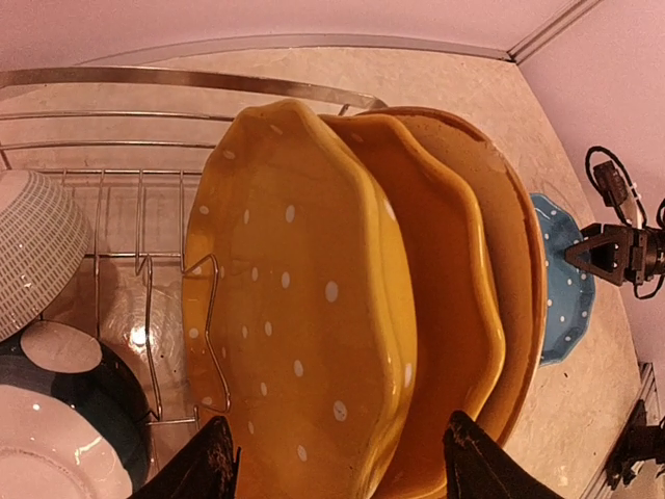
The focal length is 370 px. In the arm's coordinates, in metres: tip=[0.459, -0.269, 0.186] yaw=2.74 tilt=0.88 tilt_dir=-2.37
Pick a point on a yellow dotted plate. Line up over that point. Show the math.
Yellow dotted plate: at (313, 330)
Spot straight below the gripper: (334, 431)
Gap right in the image ~ -0.002 m
Gap up in the image ~ 0.031 m
Image right, in the arm's axes = (cos(yaw), sin(yaw)) = (cos(2.74), sin(2.74)) = (-0.920, 0.391)
Image up, in the arm's axes = (-sin(yaw), cos(yaw)) = (-0.391, -0.920)
Move = gap right * image right + gap up * image up = -0.002 * (-0.920, 0.391) + 0.031 * (-0.391, -0.920) = (-0.010, -0.029) m
Target = tip + move = (0.459, -0.269) + (-0.010, -0.029) = (0.449, -0.298) m
Length of the move = sqrt((-0.010)**2 + (-0.029)**2) = 0.031 m
Lined up before the move (within 0.02 m)? 0.031 >= 0.02, so no
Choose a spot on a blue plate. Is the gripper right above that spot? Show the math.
Blue plate: at (572, 288)
Spot straight below the gripper: (334, 431)
Gap right in the image ~ 0.380 m
Gap up in the image ~ 0.094 m
Image right, in the arm's axes = (cos(yaw), sin(yaw)) = (cos(2.74), sin(2.74)) = (-0.920, 0.391)
Image up, in the arm's axes = (-sin(yaw), cos(yaw)) = (-0.391, -0.920)
Move = gap right * image right + gap up * image up = 0.380 * (-0.920, 0.391) + 0.094 * (-0.391, -0.920) = (-0.386, 0.062) m
Target = tip + move = (0.459, -0.269) + (-0.386, 0.062) = (0.073, -0.207) m
Length of the move = sqrt((-0.386)**2 + 0.062**2) = 0.391 m
Lined up (within 0.02 m)? 0.391 >= 0.02, so no
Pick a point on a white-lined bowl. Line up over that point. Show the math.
White-lined bowl: at (45, 233)
Spot straight below the gripper: (334, 431)
Gap right in the image ~ -0.112 m
Gap up in the image ~ 0.069 m
Image right, in the arm's axes = (cos(yaw), sin(yaw)) = (cos(2.74), sin(2.74)) = (-0.920, 0.391)
Image up, in the arm's axes = (-sin(yaw), cos(yaw)) = (-0.391, -0.920)
Move = gap right * image right + gap up * image up = -0.112 * (-0.920, 0.391) + 0.069 * (-0.391, -0.920) = (0.076, -0.107) m
Target = tip + move = (0.459, -0.269) + (0.076, -0.107) = (0.535, -0.376) m
Length of the move = sqrt(0.076**2 + (-0.107)**2) = 0.131 m
Lined up before the move (within 0.02 m)? 0.131 >= 0.02, so no
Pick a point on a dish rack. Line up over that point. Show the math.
Dish rack: at (141, 338)
Spot straight below the gripper: (334, 431)
Gap right in the image ~ -0.069 m
Gap up in the image ~ 0.036 m
Image right, in the arm's axes = (cos(yaw), sin(yaw)) = (cos(2.74), sin(2.74)) = (-0.920, 0.391)
Image up, in the arm's axes = (-sin(yaw), cos(yaw)) = (-0.391, -0.920)
Move = gap right * image right + gap up * image up = -0.069 * (-0.920, 0.391) + 0.036 * (-0.391, -0.920) = (0.049, -0.060) m
Target = tip + move = (0.459, -0.269) + (0.049, -0.060) = (0.508, -0.329) m
Length of the move = sqrt(0.049**2 + (-0.060)**2) = 0.077 m
Lined up before the move (within 0.02 m)? 0.077 >= 0.02, so no
